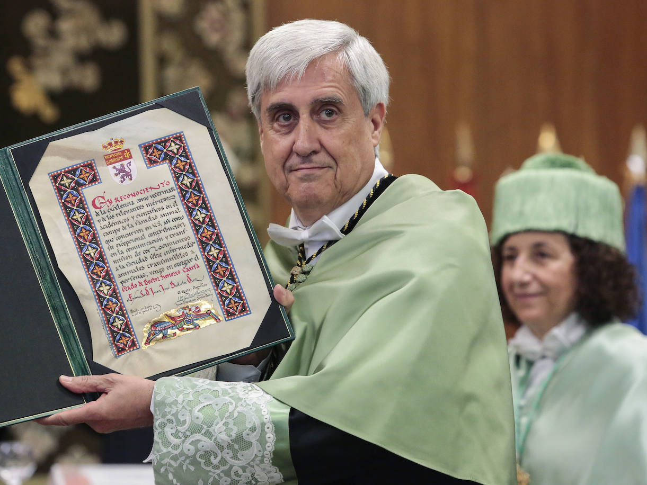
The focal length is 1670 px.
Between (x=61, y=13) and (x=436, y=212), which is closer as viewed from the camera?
(x=436, y=212)

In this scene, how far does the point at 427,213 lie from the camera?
11.8ft

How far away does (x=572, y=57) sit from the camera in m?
9.77

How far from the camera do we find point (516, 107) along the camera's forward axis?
9618mm

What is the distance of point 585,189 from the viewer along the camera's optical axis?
683 cm

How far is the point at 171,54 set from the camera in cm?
812

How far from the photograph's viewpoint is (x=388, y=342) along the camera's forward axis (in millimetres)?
3148

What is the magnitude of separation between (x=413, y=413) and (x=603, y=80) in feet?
23.3

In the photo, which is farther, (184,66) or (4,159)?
(184,66)

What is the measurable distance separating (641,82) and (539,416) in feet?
13.1

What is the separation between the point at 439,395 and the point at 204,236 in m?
0.61

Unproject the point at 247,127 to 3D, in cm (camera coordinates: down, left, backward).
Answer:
(-57, 38, -832)

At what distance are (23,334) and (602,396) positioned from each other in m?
3.32

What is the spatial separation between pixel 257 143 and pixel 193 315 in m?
5.13

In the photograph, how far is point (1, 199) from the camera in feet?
11.0

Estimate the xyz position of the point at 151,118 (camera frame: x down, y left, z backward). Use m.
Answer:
(-0.26, 0.35, -3.46)

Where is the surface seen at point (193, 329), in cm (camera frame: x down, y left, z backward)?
(17, 26, -334)

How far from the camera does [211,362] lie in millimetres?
3320

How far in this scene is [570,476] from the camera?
233 inches

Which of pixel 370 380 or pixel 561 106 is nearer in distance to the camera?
pixel 370 380

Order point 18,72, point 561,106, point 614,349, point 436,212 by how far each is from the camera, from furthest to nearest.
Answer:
1. point 561,106
2. point 18,72
3. point 614,349
4. point 436,212

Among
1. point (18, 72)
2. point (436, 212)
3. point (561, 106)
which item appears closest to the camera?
point (436, 212)

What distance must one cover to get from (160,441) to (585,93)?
7109mm
